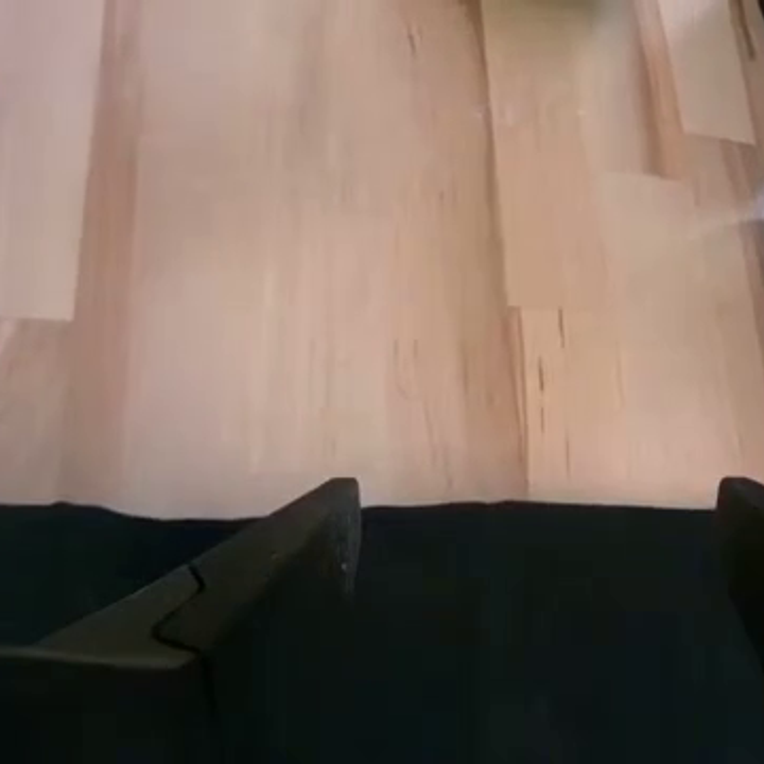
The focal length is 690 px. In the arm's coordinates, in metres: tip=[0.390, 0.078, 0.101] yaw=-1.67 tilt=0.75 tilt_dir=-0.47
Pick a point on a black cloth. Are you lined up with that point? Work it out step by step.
Black cloth: at (533, 616)
Going straight down, the gripper lands at: (410, 558)
Gap right in the image ≈ 0.041 m
Gap up in the image ≈ -0.016 m
Image right, in the arm's axes = (cos(yaw), sin(yaw)) = (cos(-1.67), sin(-1.67)) = (-0.099, -0.995)
Image up, in the arm's axes = (-sin(yaw), cos(yaw)) = (0.995, -0.099)
Move = gap right × image right + gap up × image up = 0.041 × (-0.099, -0.995) + (-0.016) × (0.995, -0.099) = (-0.020, -0.039) m
New position = tip + move = (0.390, 0.078) + (-0.020, -0.039) = (0.370, 0.039) m
Distance to move = √((-0.020)² + (-0.039)²) = 0.044 m
Lined up (within 0.02 m)? 0.044 ≥ 0.02, so no
